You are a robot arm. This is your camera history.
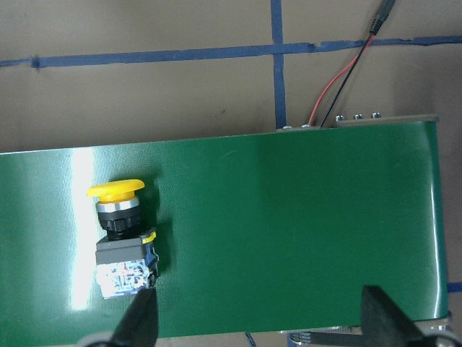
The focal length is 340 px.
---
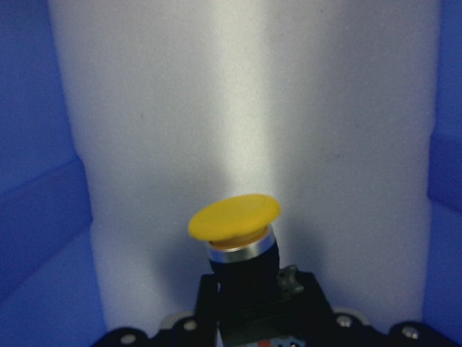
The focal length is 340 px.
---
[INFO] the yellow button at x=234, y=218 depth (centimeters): 14.4
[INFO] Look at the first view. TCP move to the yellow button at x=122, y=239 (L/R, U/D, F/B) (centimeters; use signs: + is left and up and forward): (9.0, 0.2, 8.0)
